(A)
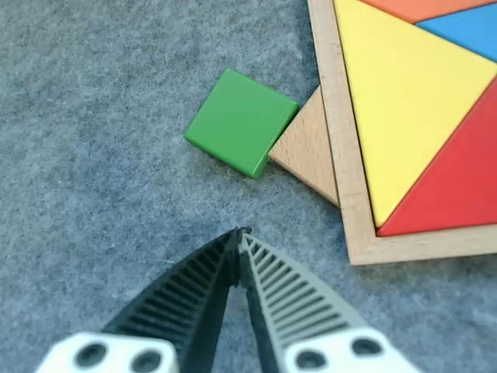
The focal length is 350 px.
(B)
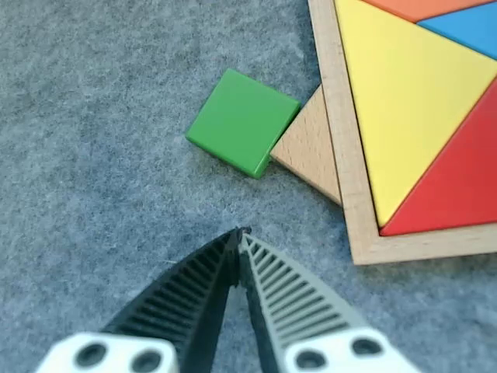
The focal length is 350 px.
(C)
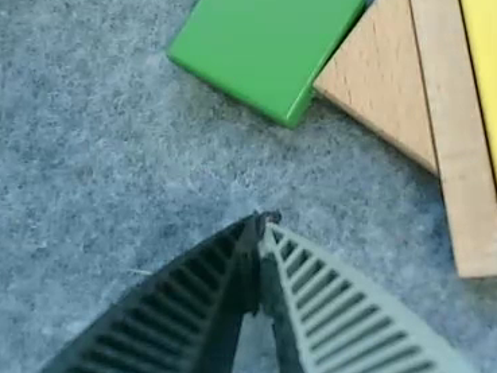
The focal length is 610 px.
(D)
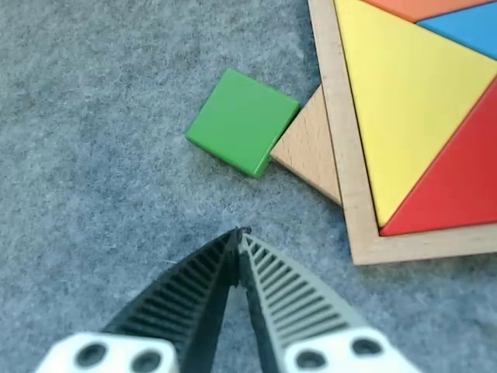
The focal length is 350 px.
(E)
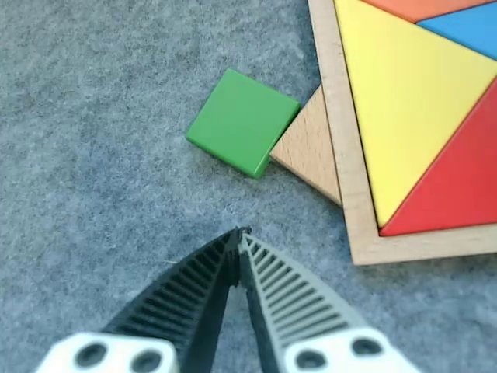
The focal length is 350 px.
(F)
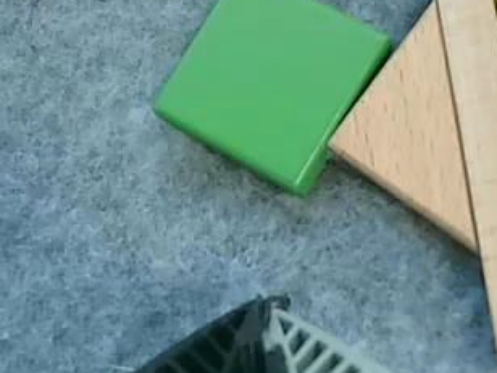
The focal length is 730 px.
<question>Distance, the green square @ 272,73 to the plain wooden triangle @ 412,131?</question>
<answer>~3.0cm</answer>
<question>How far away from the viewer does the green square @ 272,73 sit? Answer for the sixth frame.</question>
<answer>~14.6cm</answer>
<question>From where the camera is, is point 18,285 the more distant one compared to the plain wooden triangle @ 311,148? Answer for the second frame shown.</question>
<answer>yes</answer>
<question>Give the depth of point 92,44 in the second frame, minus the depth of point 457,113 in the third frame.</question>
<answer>6.0cm</answer>
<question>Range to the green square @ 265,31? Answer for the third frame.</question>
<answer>~14.2cm</answer>
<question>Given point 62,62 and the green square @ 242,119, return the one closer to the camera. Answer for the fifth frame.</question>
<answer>the green square @ 242,119</answer>
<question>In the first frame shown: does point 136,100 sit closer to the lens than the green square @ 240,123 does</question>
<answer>no</answer>
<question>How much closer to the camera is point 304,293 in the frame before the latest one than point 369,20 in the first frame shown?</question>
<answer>4.5cm</answer>
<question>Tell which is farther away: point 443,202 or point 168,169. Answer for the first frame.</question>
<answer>point 168,169</answer>
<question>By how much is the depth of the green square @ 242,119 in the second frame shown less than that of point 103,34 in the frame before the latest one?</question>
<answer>4.2cm</answer>
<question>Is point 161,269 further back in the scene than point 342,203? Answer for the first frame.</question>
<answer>yes</answer>
